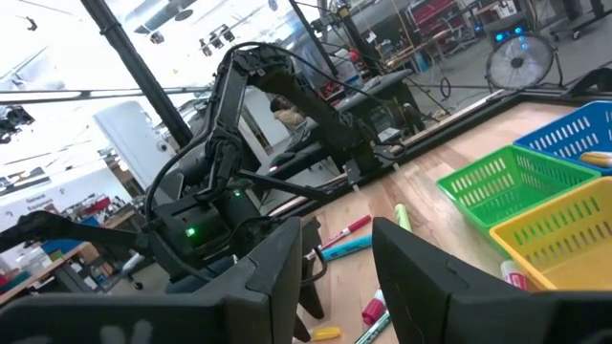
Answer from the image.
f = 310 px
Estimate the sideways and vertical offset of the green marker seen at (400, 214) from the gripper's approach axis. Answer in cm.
13.7 to the right, 17.9 down

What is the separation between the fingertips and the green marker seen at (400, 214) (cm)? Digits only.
41.5

